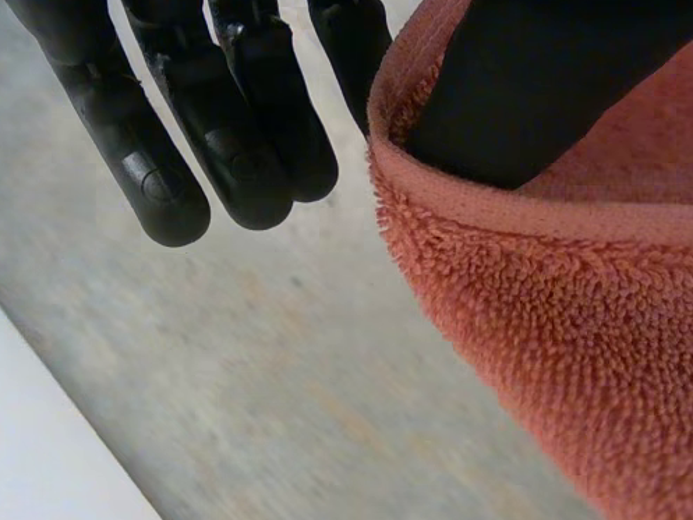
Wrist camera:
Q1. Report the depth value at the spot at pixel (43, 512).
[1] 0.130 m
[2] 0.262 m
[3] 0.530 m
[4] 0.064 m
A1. [3]

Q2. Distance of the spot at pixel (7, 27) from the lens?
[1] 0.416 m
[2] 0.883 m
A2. [2]

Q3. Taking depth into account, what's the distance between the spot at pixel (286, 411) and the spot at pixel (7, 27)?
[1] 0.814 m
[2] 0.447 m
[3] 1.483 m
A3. [1]

